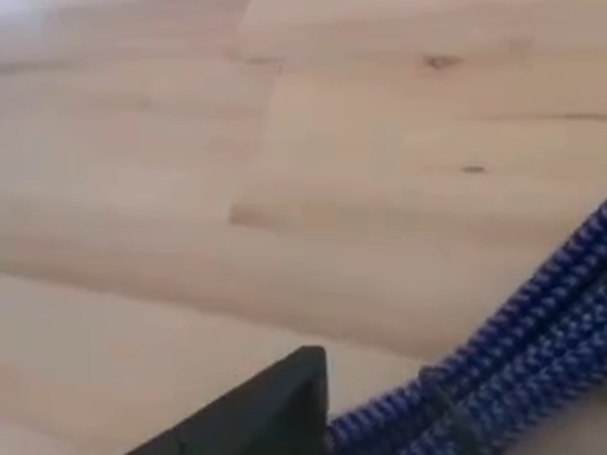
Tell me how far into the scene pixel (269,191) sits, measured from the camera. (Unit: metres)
0.163
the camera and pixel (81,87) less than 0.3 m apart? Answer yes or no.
yes
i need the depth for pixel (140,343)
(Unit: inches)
6.7
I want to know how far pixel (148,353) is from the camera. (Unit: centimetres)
16.7
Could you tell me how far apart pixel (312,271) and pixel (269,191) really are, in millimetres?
26
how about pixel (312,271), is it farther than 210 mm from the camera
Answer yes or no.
no
